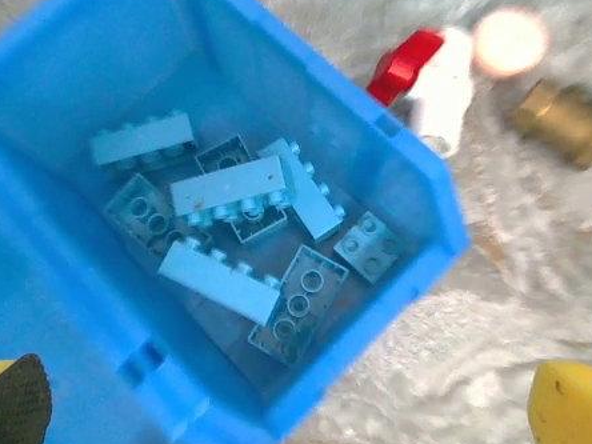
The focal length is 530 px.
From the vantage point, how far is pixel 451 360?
1.055ft

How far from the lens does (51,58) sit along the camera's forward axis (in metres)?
0.27

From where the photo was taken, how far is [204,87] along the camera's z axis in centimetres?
36.0

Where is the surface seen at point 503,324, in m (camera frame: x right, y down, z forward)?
(0.126, 0.062, 0.326)

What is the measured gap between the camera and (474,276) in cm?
33.2

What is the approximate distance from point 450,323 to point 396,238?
0.210ft

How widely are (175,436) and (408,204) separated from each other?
155 millimetres

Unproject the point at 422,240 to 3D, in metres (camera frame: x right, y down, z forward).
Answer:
(0.070, 0.010, 0.294)

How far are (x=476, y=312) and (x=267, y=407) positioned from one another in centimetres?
14.2

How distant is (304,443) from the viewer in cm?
31.3

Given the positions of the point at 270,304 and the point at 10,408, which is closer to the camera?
the point at 10,408

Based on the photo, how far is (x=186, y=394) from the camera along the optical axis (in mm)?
212

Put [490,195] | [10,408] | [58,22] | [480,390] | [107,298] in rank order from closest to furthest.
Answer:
1. [10,408]
2. [107,298]
3. [58,22]
4. [480,390]
5. [490,195]

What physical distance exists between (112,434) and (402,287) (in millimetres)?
192

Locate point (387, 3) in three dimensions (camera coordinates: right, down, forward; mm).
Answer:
(67, -160, 377)

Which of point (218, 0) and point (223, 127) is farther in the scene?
point (223, 127)

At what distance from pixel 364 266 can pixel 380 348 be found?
0.05m

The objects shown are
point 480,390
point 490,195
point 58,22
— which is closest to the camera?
point 58,22

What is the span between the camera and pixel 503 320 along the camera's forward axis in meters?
0.33

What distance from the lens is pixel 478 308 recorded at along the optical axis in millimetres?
328

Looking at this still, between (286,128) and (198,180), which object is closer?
(198,180)

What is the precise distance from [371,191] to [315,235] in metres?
0.04

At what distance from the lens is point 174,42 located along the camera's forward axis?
337mm
